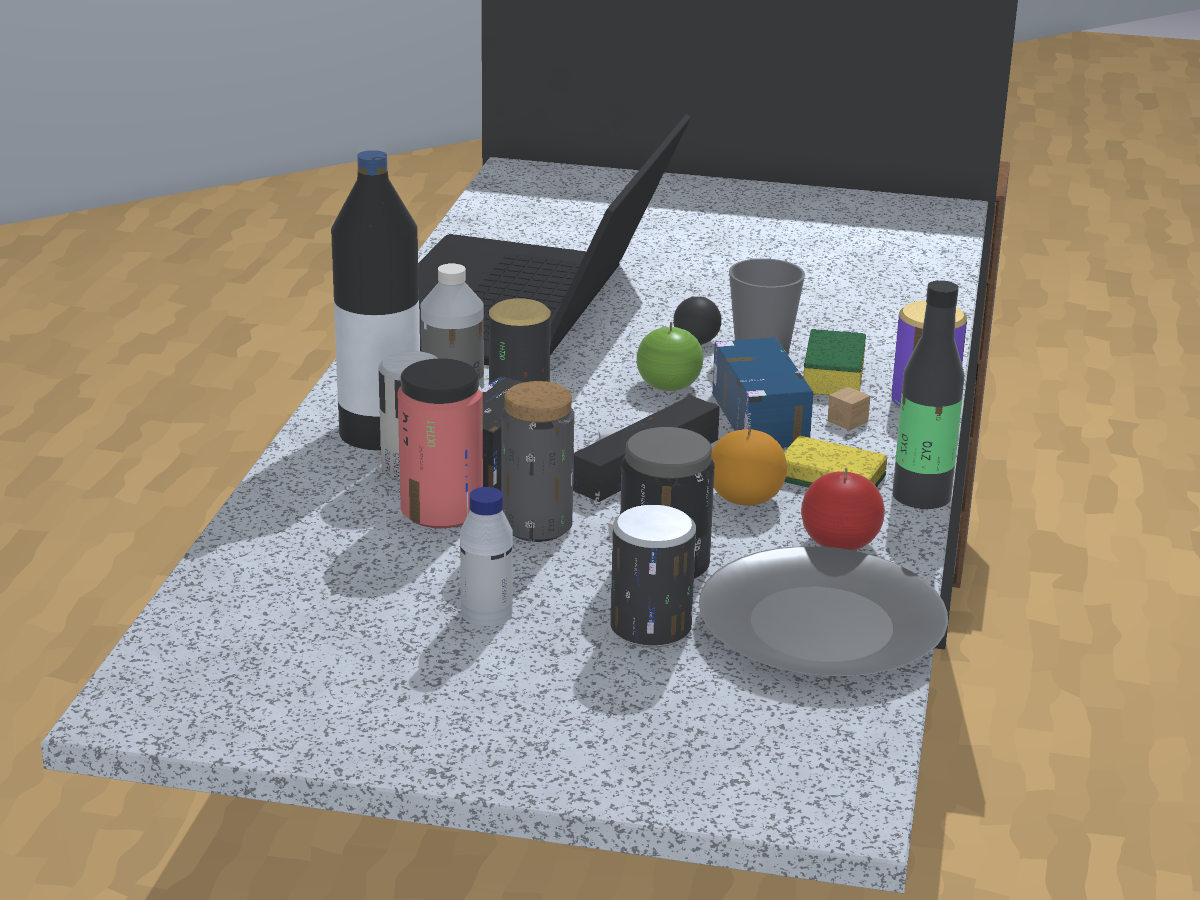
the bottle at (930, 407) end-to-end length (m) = 0.24
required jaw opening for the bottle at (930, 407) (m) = 0.06
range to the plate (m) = 1.95
